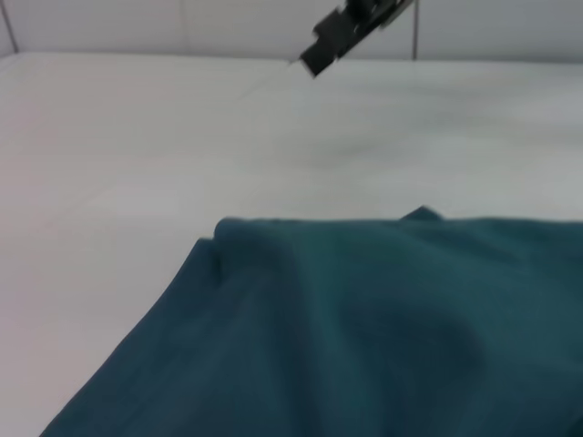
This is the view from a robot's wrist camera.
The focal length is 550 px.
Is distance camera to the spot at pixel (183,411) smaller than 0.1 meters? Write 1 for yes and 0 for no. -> 0
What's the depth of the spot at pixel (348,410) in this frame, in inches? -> 10.0 inches.
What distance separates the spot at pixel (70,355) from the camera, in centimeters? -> 32.0 centimeters.
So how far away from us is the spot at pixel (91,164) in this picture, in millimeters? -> 566 millimeters.
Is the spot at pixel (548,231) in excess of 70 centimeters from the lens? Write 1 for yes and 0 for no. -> 0
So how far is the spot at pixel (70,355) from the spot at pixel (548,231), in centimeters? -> 30.9 centimeters.
